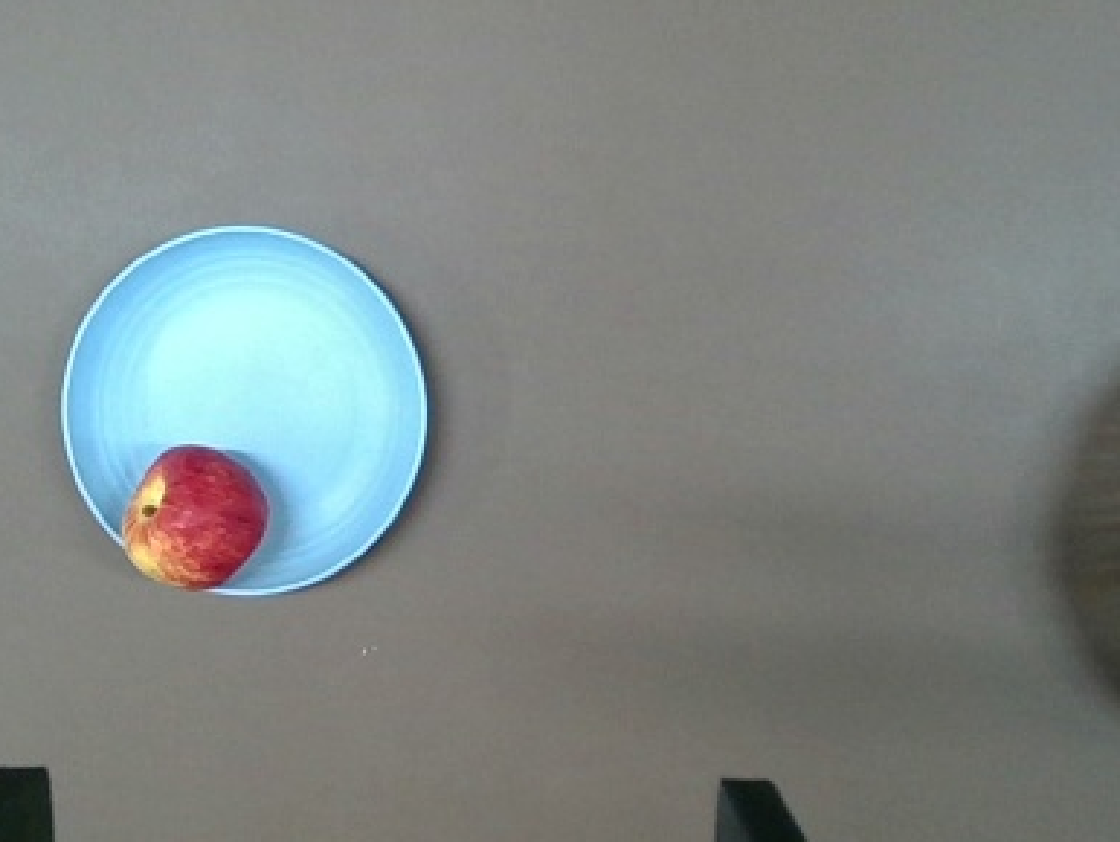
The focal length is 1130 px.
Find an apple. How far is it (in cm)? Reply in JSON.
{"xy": [195, 521], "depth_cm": 57.2}
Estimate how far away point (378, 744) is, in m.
0.637
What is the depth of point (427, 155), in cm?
61.5
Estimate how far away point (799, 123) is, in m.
0.604
